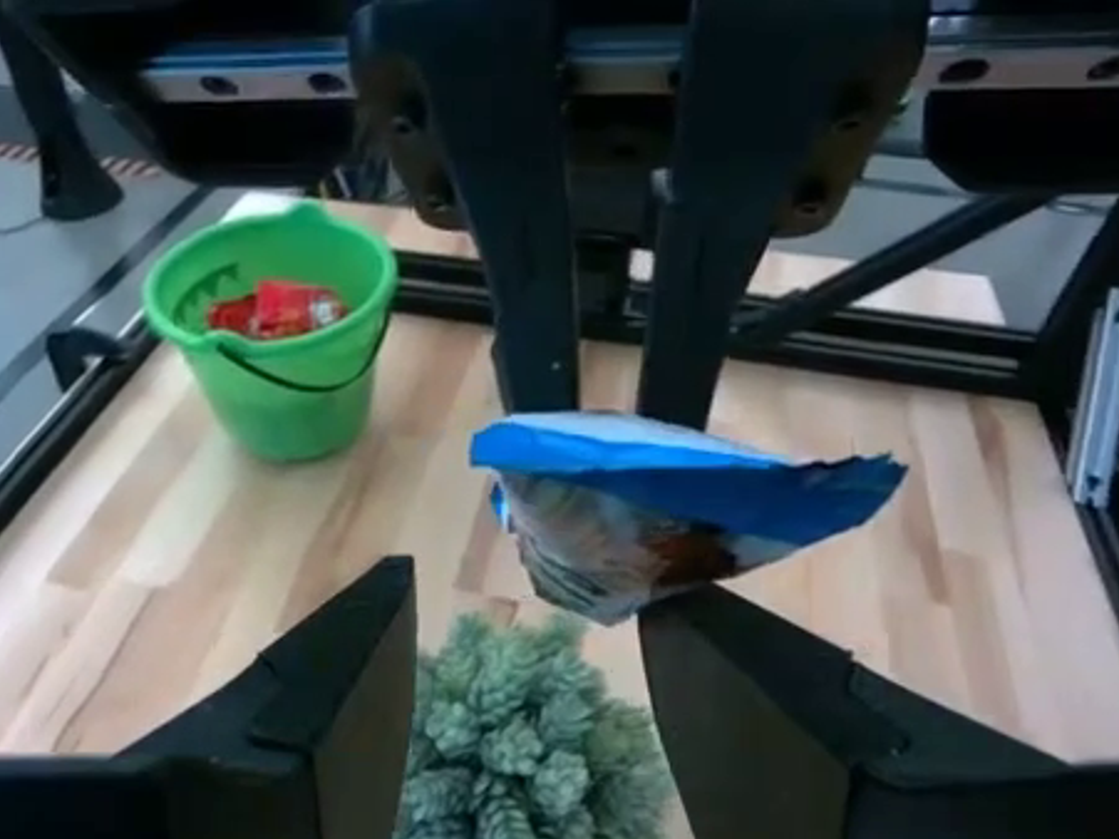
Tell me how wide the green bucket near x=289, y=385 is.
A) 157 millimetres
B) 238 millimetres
A
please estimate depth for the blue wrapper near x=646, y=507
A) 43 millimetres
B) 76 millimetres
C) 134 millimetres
B
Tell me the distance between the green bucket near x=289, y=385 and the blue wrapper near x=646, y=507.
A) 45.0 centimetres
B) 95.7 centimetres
A
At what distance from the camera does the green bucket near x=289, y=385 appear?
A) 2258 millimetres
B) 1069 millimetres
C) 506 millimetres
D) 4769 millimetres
C
